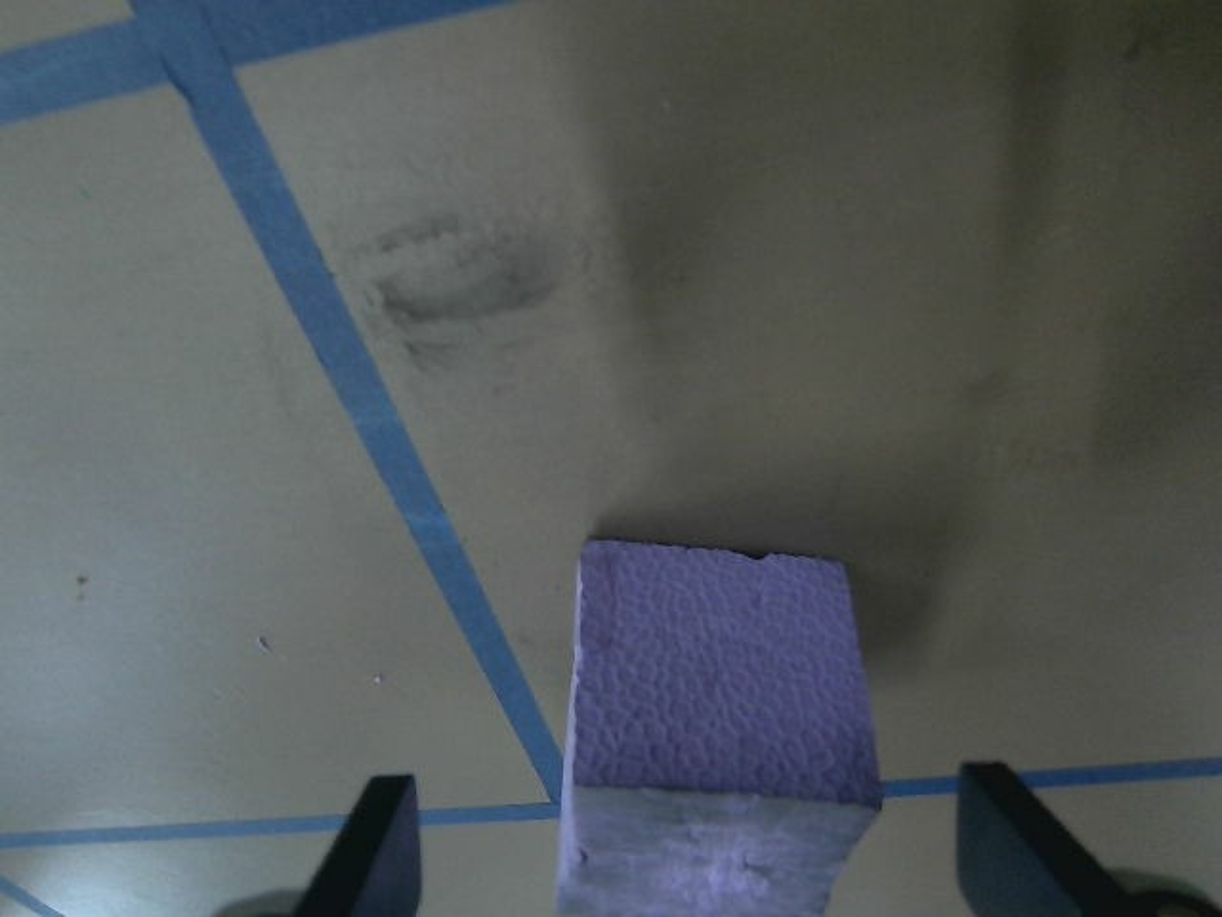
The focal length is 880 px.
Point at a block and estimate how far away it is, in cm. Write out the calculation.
Position in the image: (722, 717)
Opposite edges: (568, 727), (875, 748)
Apparent span = sqrt((875 - 568)^2 + (748 - 727)^2) = 308 px
Physical span ≈ 5.6 cm
Depth = focal length * physical span / apparent span = 880 * 5.6 / 308 = 16.0 cm
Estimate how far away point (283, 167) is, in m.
0.141
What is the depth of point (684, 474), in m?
0.182
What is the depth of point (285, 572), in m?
0.208
